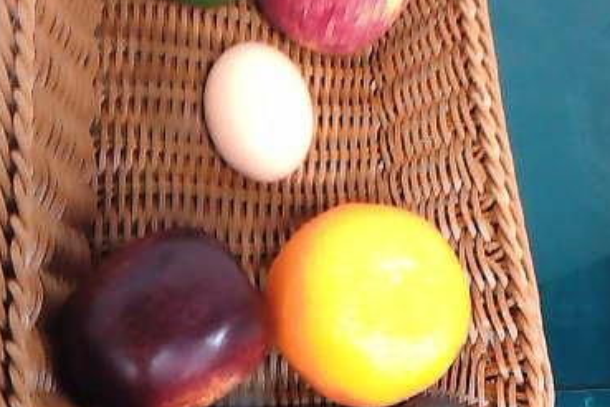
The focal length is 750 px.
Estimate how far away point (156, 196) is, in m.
0.309
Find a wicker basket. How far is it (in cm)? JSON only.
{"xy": [104, 159], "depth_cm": 30.4}
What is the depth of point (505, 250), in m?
0.303
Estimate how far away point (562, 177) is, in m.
0.404
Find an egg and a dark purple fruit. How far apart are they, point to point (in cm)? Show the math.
Egg: pixel (255, 98), depth ≈ 29.5 cm
Dark purple fruit: pixel (164, 330), depth ≈ 23.2 cm
Difference across the image ≈ 8.6 cm
Depth difference = 29.5 - 23.2 = 6.3 cm
Distance = √(difference across the image² + depth difference²) = √(8.6² + 6.3²) = 10.7 cm
